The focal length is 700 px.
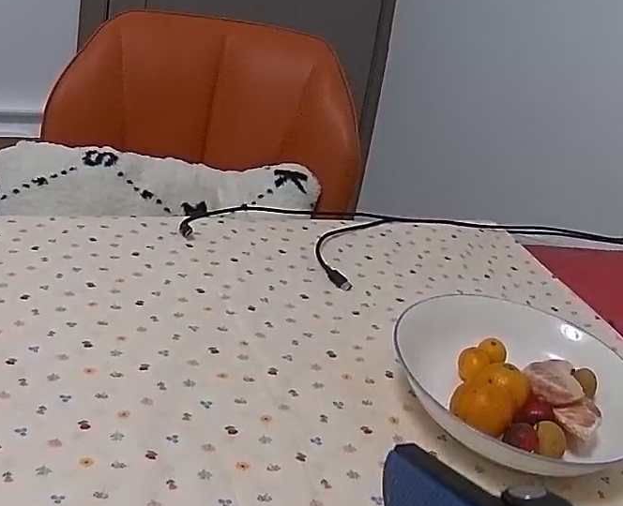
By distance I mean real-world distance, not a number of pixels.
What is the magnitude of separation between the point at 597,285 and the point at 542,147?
737 millimetres

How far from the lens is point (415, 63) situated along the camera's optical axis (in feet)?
6.114

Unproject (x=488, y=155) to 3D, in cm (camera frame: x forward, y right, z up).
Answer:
(159.8, 42.0, 22.8)

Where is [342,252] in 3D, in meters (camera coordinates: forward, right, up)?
(0.686, 0.031, 0.001)

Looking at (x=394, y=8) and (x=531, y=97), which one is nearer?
(x=531, y=97)

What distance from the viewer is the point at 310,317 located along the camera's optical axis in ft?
1.823

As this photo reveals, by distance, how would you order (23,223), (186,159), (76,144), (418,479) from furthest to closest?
(186,159) → (76,144) → (23,223) → (418,479)

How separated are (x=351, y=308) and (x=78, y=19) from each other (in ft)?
4.573

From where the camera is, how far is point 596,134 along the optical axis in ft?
4.210

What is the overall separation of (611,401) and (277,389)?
257mm

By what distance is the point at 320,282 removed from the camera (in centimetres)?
61.8

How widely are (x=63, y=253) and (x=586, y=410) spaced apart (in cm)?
43.7

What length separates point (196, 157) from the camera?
107.3 centimetres

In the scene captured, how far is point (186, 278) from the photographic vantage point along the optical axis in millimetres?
573

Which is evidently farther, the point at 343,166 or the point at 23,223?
the point at 343,166

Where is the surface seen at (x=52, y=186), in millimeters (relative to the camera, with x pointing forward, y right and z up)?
(901, -349, 93)

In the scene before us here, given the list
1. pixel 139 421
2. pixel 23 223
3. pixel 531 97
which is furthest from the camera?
pixel 531 97

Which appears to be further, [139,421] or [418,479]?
[139,421]

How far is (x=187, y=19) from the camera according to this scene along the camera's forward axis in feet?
3.486

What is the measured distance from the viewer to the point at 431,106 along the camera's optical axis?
180.3 cm

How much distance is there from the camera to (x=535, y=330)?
1.814ft

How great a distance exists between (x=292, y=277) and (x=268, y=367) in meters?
0.150

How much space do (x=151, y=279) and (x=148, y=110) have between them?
54.5cm
